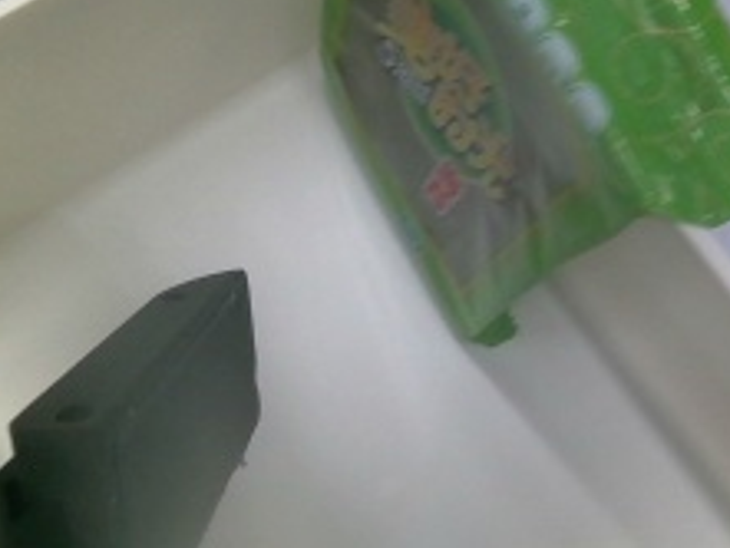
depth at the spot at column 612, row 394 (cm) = 22
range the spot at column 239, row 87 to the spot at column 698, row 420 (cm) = 19
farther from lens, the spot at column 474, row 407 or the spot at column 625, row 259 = spot at column 474, row 407
